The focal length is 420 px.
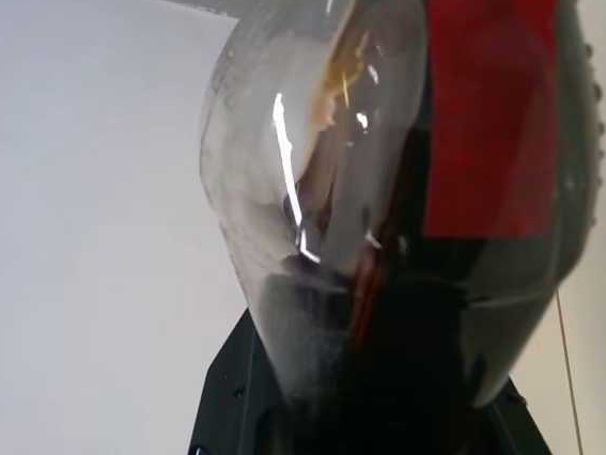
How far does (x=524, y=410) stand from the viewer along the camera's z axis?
0.071 m

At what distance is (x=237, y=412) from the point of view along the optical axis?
6.2 centimetres

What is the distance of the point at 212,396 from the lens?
64 millimetres

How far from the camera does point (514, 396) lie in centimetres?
7.3

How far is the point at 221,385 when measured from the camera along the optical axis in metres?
0.066

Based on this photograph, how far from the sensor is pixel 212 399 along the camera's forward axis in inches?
2.51

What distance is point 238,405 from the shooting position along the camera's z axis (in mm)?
63
